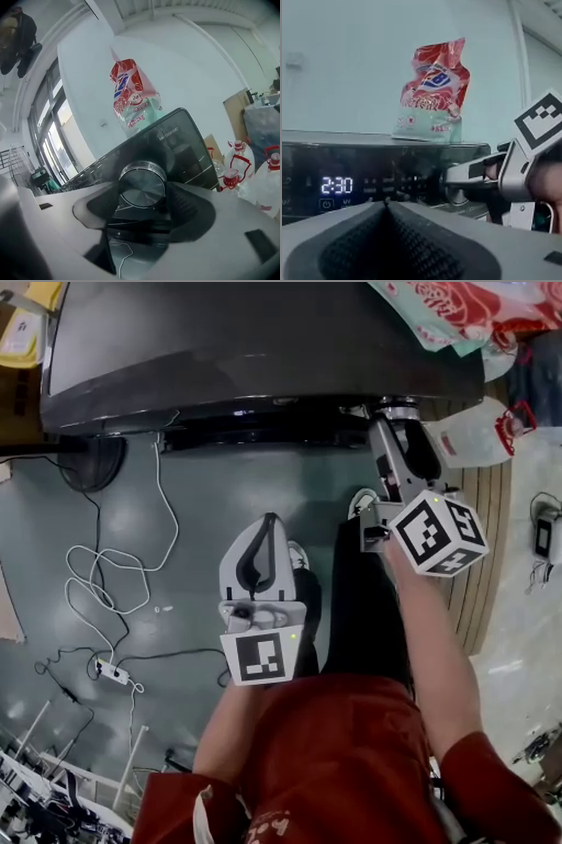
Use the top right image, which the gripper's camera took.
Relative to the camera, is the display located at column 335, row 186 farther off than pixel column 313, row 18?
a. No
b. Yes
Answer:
a.
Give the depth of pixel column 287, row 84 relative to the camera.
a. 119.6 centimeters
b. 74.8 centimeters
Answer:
b.
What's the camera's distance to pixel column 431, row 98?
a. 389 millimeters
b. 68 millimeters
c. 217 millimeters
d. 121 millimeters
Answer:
a.
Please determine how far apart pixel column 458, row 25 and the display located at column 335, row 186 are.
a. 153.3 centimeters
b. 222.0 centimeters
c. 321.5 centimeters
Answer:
a.
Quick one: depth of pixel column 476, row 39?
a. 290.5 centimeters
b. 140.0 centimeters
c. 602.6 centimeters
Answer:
b.
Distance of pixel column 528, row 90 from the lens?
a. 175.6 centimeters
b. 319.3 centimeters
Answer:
a.
